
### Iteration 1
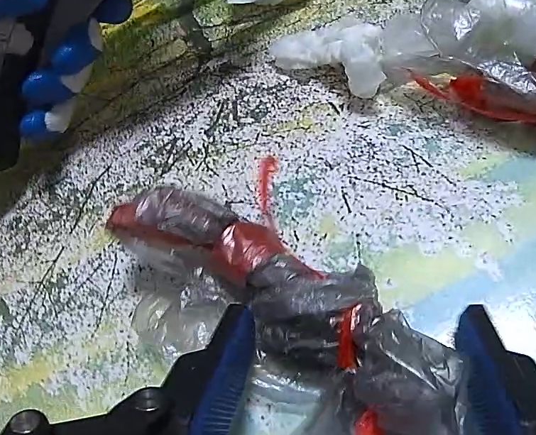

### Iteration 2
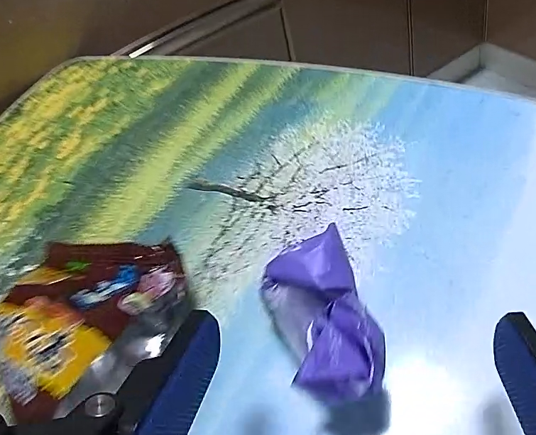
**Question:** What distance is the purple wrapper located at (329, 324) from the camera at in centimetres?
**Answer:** Approximately 13.2 centimeters.

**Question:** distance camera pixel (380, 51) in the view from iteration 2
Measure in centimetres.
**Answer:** Depth: 76.5 centimeters.

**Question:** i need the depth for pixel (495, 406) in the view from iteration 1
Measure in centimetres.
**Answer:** About 8.1 centimeters.

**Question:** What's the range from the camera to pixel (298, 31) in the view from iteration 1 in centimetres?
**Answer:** 23.1 centimeters or so.

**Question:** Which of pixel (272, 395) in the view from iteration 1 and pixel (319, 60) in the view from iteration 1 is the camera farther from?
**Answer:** That would be pixel (319, 60) in the view from iteration 1.

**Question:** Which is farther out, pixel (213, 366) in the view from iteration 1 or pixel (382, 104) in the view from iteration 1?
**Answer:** Looks like pixel (382, 104) in the view from iteration 1.

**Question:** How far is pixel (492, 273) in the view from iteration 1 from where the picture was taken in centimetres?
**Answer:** It's about 12.7 centimeters away.

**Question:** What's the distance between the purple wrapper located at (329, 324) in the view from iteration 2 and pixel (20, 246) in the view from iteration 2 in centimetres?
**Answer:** Around 21.8 centimeters.

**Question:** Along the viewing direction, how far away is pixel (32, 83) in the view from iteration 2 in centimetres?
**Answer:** 45.1 centimeters from the camera.

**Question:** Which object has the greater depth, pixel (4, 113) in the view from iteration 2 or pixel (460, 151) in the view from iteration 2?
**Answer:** It's pixel (4, 113) in the view from iteration 2.

